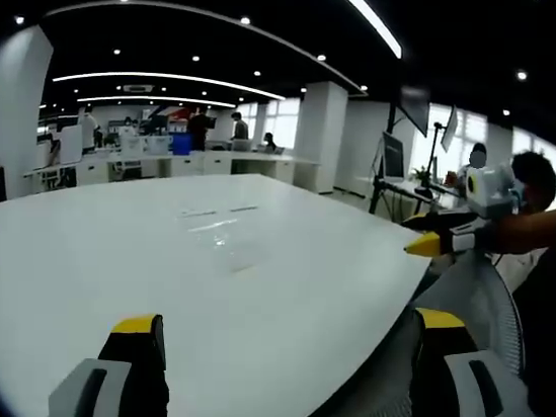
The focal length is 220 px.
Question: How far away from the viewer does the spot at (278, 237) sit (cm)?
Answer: 55 centimetres

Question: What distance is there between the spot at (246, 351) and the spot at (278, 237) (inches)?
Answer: 14 inches

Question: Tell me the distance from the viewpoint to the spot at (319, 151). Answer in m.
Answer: 4.56 metres

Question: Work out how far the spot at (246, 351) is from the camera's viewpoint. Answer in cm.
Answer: 22 centimetres

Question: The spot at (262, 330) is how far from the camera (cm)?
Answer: 26 centimetres

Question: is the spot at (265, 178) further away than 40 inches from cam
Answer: Yes

